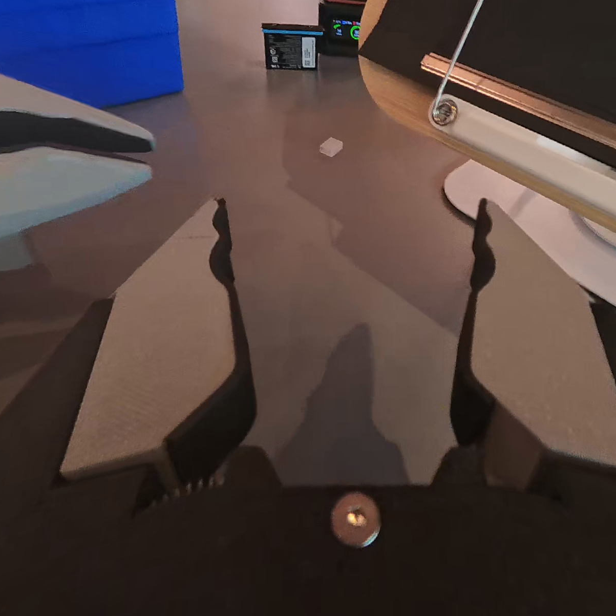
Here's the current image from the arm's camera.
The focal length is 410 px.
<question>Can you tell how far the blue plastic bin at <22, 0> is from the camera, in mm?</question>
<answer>243</answer>
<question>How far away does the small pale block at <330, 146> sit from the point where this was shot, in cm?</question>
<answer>29</answer>
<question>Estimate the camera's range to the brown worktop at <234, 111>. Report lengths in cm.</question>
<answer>33</answer>
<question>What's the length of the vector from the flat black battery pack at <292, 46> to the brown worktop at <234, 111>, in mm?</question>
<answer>98</answer>
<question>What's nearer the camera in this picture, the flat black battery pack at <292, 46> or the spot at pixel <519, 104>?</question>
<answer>spot at pixel <519, 104></answer>
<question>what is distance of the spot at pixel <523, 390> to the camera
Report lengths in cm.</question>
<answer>7</answer>
